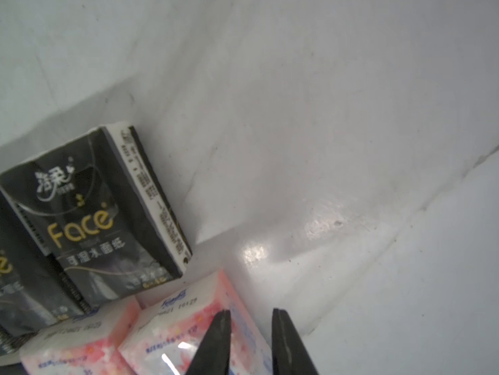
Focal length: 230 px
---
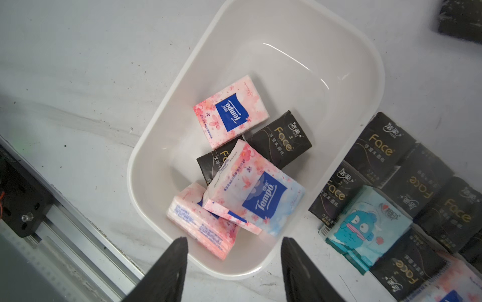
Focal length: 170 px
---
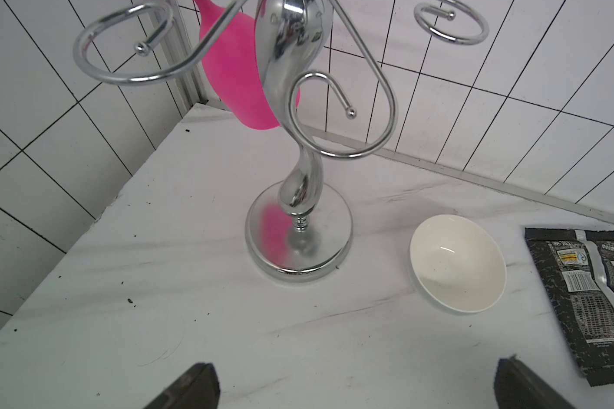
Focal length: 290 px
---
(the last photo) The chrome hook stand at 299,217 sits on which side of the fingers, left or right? left
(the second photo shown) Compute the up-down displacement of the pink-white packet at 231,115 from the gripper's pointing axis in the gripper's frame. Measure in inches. 1.4 inches up
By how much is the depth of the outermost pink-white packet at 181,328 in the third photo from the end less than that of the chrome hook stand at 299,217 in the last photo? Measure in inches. 10.5 inches
